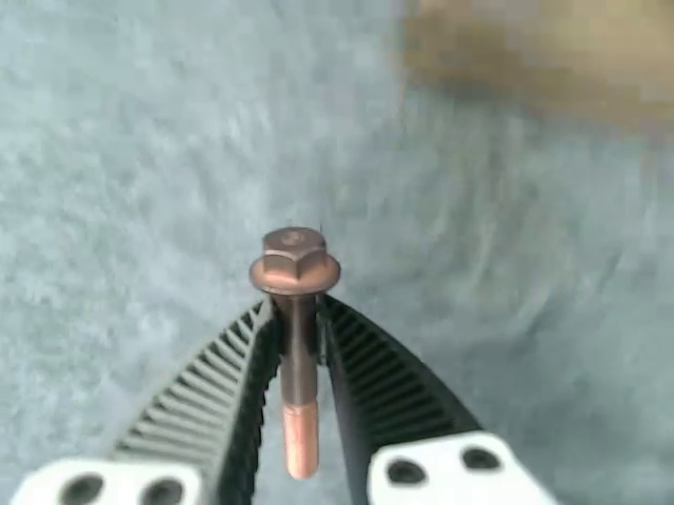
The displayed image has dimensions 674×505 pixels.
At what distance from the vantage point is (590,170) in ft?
0.50

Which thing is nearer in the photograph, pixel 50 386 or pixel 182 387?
pixel 182 387

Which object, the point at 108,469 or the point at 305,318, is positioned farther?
the point at 305,318

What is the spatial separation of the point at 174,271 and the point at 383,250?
6.9 centimetres

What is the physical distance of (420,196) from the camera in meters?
0.15

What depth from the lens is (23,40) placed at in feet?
0.44

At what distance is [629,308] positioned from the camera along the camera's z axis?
6.19 inches

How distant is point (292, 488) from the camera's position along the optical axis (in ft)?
0.53

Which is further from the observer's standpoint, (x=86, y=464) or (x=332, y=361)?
(x=332, y=361)

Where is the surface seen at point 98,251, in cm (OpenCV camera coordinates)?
(-7.4, 0.0, 15.4)

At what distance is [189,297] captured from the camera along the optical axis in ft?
0.52

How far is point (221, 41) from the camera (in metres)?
0.14

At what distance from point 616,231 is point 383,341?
9.8 centimetres

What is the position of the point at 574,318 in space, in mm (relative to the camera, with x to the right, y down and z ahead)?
(81, 22, 159)

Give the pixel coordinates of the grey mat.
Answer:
[127, 137]

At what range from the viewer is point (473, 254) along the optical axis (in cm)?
15.7

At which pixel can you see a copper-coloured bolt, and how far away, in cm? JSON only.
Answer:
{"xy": [297, 338], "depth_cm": 11.7}

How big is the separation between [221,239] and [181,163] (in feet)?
0.09

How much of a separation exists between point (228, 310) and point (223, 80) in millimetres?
72
